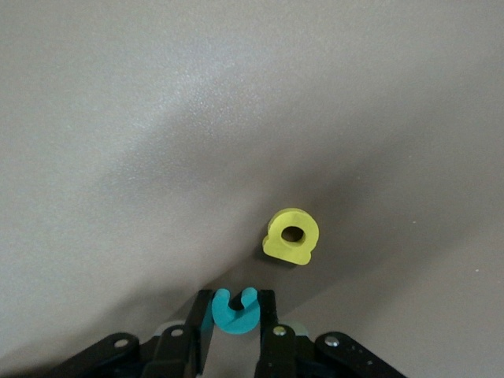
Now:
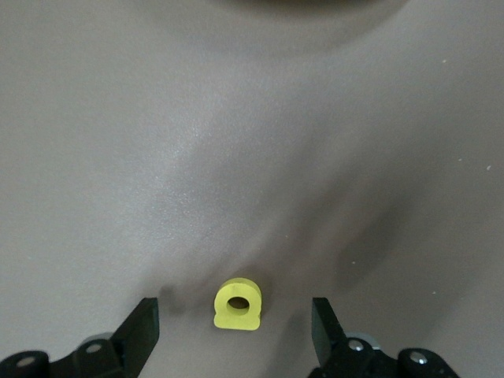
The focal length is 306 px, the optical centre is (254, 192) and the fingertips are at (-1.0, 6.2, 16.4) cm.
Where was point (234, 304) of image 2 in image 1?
[288, 234]
